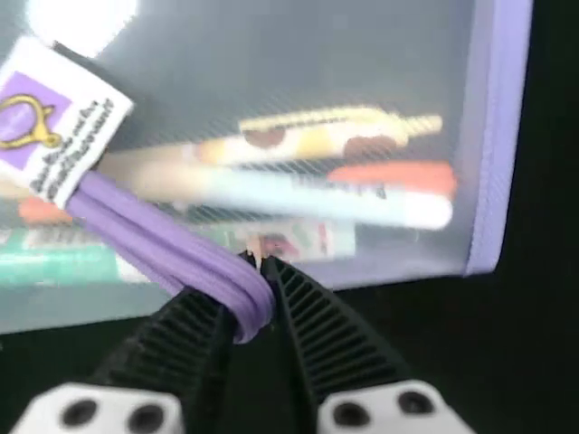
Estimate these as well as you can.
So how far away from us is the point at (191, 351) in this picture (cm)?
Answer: 9.3cm
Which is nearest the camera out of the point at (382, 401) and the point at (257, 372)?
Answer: The point at (382, 401)
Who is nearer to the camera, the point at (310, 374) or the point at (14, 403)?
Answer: The point at (310, 374)
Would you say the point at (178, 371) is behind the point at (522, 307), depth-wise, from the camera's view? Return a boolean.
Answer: False
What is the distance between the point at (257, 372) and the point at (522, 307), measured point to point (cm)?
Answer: 10.5cm
